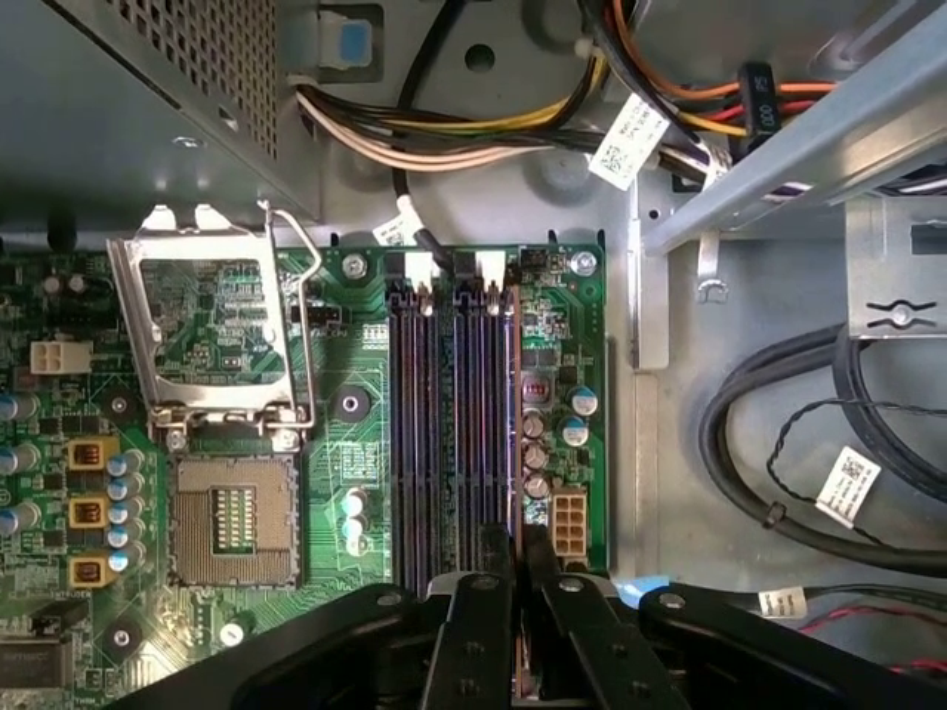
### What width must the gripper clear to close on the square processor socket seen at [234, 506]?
41 millimetres

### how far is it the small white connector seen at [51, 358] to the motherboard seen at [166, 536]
65 millimetres

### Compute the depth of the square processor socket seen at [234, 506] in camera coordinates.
185 millimetres

